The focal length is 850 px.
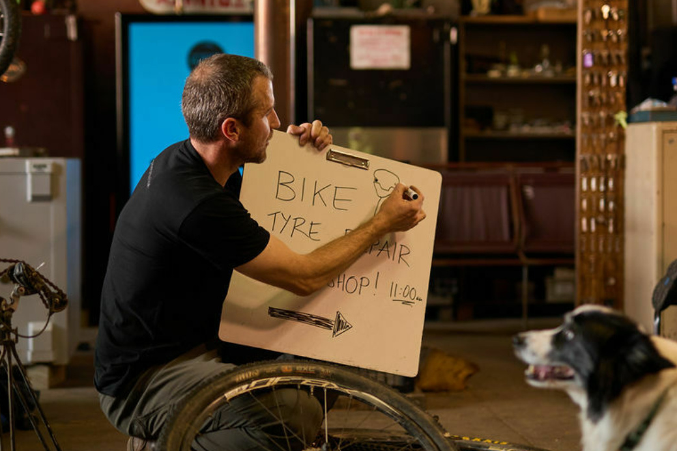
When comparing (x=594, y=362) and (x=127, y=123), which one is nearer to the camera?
(x=594, y=362)

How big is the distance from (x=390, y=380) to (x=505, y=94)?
13.8 feet

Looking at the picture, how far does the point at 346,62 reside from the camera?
22.2 feet

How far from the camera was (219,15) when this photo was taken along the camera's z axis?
6654 mm

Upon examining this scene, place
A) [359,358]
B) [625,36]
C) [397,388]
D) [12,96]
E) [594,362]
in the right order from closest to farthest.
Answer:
[594,362], [359,358], [397,388], [625,36], [12,96]

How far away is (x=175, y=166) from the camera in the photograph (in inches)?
93.0

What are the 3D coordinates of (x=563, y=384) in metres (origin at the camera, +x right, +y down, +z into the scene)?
(0.44, 0.31, 1.68)

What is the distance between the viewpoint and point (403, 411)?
209 centimetres

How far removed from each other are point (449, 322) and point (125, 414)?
4.56m

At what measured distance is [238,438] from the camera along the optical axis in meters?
2.23

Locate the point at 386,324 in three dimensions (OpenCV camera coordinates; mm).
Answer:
(138, 286, 2469)

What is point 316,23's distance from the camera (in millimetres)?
6750

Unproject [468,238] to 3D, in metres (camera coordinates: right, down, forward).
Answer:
(0.93, 0.09, 6.10)

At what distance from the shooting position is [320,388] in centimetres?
237

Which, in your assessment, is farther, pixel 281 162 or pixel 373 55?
pixel 373 55

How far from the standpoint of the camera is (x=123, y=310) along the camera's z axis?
2356 mm

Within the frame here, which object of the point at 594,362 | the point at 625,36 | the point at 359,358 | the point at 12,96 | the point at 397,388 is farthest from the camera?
the point at 12,96

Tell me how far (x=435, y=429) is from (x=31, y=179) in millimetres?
3057

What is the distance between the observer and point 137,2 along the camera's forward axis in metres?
7.36

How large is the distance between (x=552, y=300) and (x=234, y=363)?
15.1ft

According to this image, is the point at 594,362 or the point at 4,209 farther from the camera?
the point at 4,209

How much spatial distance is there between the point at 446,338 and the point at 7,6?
3522 mm

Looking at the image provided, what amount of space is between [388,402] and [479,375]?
279cm
